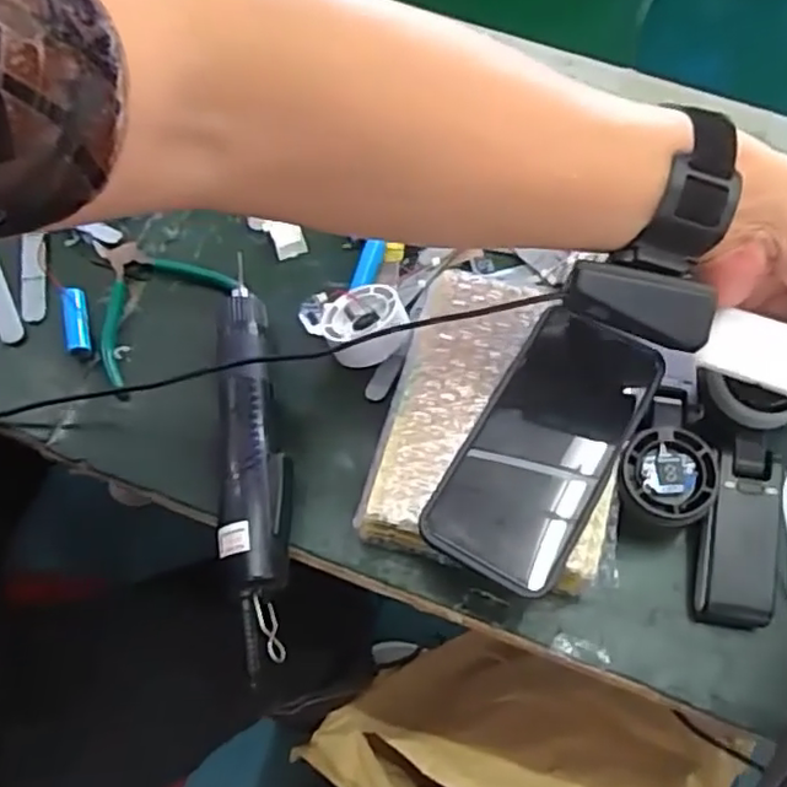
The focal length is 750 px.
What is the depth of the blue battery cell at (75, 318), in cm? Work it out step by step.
Opposite edges: (71, 287), (79, 356)
Real span across the line of sight ≈ 4.7 cm
Span in the image = sqrt((79 - 71)^2 + (356 - 287)^2) = 69 px
Distance = focal length * real span / span in the image = 750 * 4.7 / 69 = 51.1 cm
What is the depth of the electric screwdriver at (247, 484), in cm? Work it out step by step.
Opposite edges: (255, 294), (250, 679)
Real span across the line of sight ≈ 23.7 cm
Span in the image = sqrt((255 - 250)^2 + (679 - 294)^2) = 385 px
Distance = focal length * real span / span in the image = 750 * 23.7 / 385 = 46.2 cm
